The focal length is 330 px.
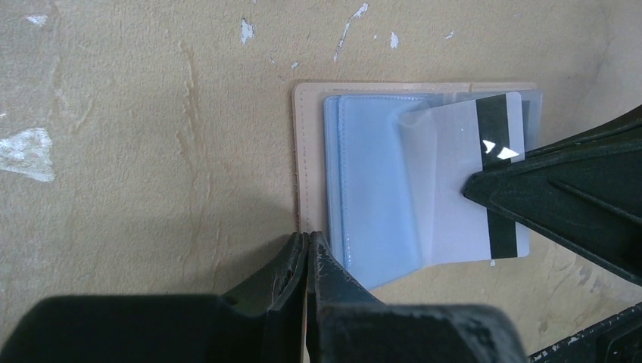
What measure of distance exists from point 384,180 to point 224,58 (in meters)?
0.089

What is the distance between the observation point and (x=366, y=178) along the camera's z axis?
156mm

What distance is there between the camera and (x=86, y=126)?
0.108m

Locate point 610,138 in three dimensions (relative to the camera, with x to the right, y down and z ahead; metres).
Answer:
(0.120, -0.019, 0.136)

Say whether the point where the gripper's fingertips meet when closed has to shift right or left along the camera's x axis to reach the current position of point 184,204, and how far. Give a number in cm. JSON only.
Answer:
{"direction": "left", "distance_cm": 4.7}

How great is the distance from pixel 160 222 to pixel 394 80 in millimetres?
123

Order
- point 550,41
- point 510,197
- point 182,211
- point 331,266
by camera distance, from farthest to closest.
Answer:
1. point 550,41
2. point 510,197
3. point 182,211
4. point 331,266

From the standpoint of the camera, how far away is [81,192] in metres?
0.111

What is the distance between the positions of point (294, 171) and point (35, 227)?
3.67 inches

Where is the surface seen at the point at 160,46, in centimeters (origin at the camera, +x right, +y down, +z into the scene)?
(-5.8, -4.9, 11.3)

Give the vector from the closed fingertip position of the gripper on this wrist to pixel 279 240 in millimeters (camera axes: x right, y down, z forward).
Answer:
(-13, 0, 0)

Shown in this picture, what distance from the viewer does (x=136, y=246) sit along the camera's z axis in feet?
0.400

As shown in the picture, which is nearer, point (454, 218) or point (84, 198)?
point (84, 198)

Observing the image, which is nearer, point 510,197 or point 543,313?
point 510,197

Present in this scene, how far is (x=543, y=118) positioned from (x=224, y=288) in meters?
0.226

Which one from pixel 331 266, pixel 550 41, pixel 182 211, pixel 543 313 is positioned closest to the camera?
pixel 331 266

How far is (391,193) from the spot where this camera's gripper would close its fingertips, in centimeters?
4.8

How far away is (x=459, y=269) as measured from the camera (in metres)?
0.209

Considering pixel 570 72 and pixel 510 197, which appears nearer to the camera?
pixel 510 197

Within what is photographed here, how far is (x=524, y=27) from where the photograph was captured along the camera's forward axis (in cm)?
19.3

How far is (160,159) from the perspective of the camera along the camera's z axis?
0.393ft

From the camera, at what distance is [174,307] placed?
0.032m

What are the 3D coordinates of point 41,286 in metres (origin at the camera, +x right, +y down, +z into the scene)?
(-0.098, 0.035, 0.111)

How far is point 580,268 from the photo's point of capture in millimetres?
283

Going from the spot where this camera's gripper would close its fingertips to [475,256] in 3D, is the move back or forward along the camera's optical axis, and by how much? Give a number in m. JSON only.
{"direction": "forward", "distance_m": 0.020}

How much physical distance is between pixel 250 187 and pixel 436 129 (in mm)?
94

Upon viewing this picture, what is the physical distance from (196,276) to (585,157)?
17.2 cm
